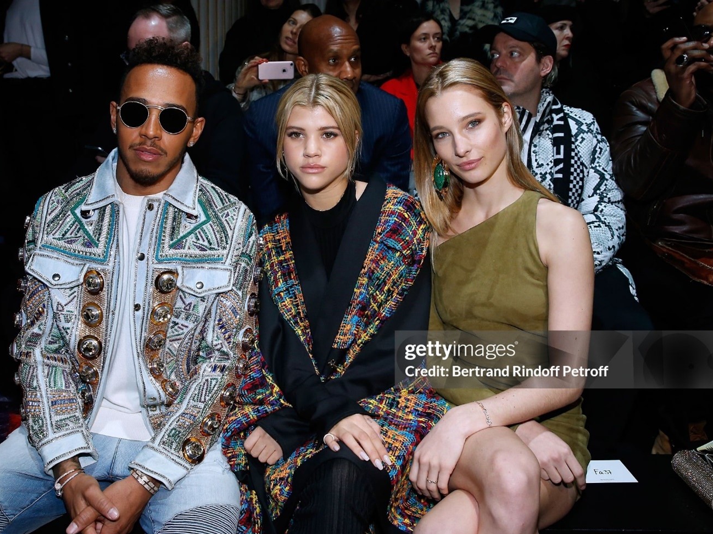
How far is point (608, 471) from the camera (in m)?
2.817
